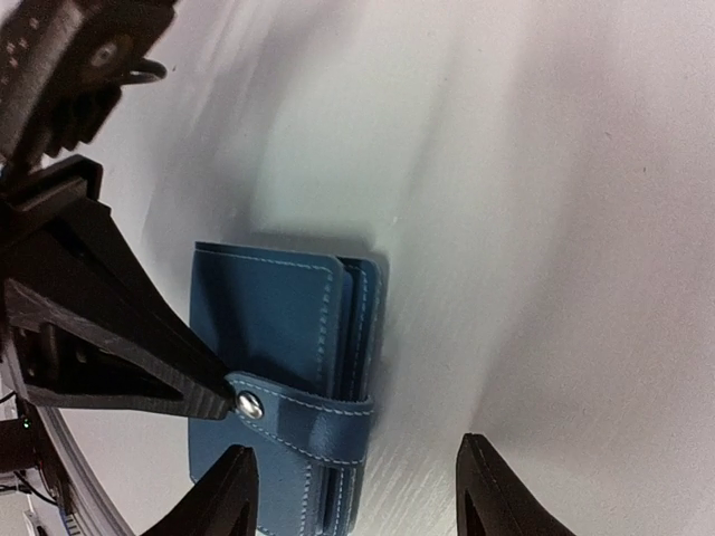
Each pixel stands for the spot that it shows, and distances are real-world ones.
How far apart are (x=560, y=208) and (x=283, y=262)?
8.1 centimetres

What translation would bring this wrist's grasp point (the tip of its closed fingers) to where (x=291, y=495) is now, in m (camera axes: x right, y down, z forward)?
(-0.019, 0.023, 0.018)

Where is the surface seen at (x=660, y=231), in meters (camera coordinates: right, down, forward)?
(0.079, -0.009, 0.075)

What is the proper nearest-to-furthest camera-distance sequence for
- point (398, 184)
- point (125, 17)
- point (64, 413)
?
point (125, 17) → point (398, 184) → point (64, 413)

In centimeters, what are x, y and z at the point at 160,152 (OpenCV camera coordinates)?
(-10.6, -6.5, 19.1)

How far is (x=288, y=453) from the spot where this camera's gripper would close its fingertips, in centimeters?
2.6

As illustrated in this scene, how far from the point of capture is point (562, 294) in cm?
8.9

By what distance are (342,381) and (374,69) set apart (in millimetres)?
103

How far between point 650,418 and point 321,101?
0.147 meters

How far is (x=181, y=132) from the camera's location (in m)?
0.181

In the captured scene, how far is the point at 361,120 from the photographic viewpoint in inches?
4.84

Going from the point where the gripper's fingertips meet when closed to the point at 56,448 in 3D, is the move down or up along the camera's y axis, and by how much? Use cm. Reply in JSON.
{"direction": "down", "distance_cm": 14.1}

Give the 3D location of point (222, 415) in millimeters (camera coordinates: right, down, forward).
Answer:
(-41, 47, 113)

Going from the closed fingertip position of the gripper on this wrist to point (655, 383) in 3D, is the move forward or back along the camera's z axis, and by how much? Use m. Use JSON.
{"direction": "back", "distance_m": 0.019}

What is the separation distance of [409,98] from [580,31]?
2.33 inches

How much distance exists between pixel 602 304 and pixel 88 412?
346 mm

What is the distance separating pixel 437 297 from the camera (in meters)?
0.108

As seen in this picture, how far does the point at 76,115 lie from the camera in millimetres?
77

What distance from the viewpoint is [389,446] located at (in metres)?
0.114

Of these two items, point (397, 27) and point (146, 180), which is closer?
point (397, 27)

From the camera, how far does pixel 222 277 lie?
12.9 centimetres

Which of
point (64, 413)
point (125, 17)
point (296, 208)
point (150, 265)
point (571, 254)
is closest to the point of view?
point (125, 17)

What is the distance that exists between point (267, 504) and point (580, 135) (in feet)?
0.504

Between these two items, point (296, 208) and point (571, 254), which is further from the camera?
point (296, 208)

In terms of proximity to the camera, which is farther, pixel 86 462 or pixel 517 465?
pixel 86 462

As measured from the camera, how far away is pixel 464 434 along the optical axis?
93mm

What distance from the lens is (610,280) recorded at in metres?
0.083
